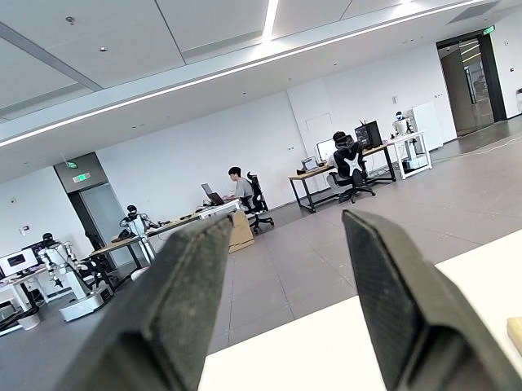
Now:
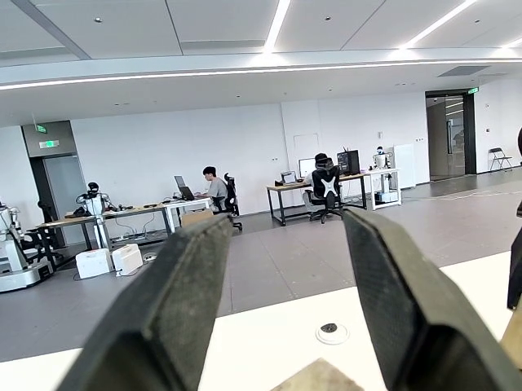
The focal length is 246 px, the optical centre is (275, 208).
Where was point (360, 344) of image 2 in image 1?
hidden
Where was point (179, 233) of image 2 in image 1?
on the gripper
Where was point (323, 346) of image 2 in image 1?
hidden
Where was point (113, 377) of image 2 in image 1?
on the gripper
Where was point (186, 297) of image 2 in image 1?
on the gripper
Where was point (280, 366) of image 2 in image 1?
hidden
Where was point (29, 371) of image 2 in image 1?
out of view
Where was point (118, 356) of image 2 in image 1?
on the gripper
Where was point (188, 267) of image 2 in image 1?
on the gripper
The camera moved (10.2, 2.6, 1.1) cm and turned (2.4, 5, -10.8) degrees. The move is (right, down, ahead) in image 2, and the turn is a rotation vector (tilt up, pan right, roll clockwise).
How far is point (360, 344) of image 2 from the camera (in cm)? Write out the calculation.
Same point in image 1: hidden, so can't triangulate
Depth ≈ 37.3 cm
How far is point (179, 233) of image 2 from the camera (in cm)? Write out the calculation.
Same point in image 1: it moves with the camera, so can't triangulate
Depth ≈ 7.4 cm
